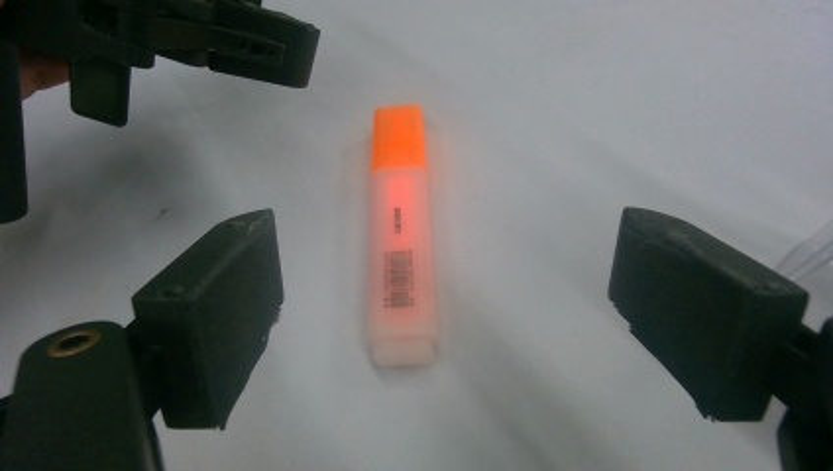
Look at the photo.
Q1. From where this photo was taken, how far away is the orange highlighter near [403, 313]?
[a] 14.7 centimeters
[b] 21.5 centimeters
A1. [a] 14.7 centimeters

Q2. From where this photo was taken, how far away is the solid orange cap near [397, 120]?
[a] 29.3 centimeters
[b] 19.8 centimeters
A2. [b] 19.8 centimeters

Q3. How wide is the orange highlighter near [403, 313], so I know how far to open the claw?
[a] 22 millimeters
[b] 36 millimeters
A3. [a] 22 millimeters

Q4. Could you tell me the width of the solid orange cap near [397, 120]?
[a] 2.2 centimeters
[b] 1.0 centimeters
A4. [a] 2.2 centimeters

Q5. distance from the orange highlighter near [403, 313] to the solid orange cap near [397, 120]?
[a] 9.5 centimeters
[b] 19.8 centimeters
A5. [a] 9.5 centimeters

